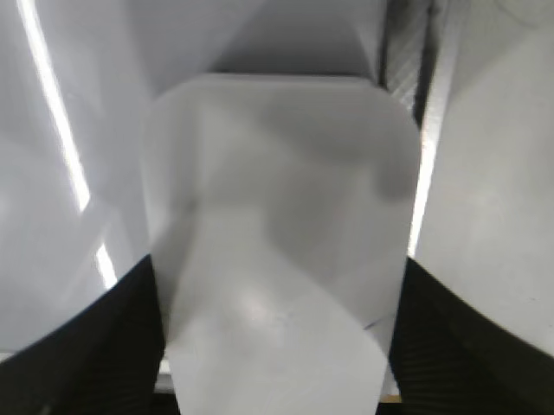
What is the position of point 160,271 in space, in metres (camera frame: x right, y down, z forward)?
(-0.029, 0.019, 0.103)

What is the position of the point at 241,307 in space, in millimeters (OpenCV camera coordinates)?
(-9, 28, 104)

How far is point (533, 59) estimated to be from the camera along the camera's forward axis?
0.424 ft

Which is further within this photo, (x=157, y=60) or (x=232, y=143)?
(x=157, y=60)

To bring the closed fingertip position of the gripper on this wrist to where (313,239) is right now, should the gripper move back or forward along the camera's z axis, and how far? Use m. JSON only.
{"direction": "back", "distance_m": 0.022}

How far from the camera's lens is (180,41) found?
0.124 m

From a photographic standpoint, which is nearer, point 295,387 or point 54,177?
point 295,387

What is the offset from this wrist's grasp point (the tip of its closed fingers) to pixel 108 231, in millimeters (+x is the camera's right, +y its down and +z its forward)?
(-65, -10, 44)

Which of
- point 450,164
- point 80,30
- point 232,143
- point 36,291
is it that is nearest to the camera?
point 232,143

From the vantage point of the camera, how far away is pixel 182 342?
0.355 feet

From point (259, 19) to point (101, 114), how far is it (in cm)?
6.0

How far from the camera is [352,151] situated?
0.094 m

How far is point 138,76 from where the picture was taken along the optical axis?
13.1 centimetres

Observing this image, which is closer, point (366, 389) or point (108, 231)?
point (366, 389)

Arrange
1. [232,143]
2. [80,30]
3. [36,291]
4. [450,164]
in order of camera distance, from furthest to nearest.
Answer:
1. [36,291]
2. [450,164]
3. [80,30]
4. [232,143]

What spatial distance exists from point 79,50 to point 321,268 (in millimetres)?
95

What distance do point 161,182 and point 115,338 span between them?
3.4cm

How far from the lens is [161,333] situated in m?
0.107

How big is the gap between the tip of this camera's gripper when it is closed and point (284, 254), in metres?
0.023

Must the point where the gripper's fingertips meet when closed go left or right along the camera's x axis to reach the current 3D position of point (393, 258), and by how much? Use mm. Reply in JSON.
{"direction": "right", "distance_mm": 28}

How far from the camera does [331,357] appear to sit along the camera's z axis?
4.25 inches

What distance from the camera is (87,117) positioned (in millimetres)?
139

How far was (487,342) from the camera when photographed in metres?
0.076

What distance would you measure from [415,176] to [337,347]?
0.153 ft

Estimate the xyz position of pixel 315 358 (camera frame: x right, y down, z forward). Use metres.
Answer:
(0.009, 0.042, 0.108)

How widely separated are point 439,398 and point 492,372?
0.064 feet

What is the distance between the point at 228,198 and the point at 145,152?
21 mm
